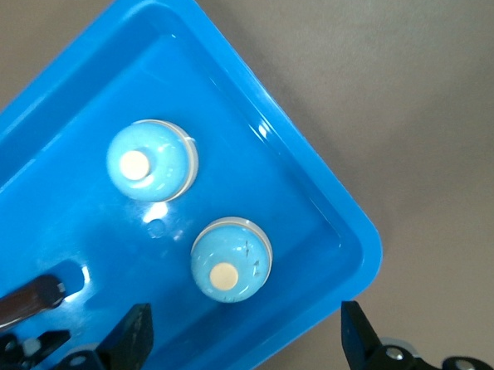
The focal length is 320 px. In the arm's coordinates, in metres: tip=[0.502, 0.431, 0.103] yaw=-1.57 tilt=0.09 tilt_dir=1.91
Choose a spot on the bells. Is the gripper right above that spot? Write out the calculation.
Bells: pixel (232, 260)
Where the gripper would land: (259, 260)
Gap right in the image ≈ -0.019 m
Gap up in the image ≈ 0.003 m
Image right, in the arm's axes = (cos(yaw), sin(yaw)) = (cos(-1.57), sin(-1.57)) = (0.001, -1.000)
Image up, in the arm's axes = (-sin(yaw), cos(yaw)) = (1.000, 0.001)
Move = gap right × image right + gap up × image up = -0.019 × (0.001, -1.000) + 0.003 × (1.000, 0.001) = (0.003, 0.019) m
Target = tip + move = (0.502, 0.431) + (0.003, 0.019) = (0.505, 0.450) m
Distance to move = √(0.003² + 0.019²) = 0.019 m
Lined up (within 0.02 m)? 0.019 < 0.02, so yes
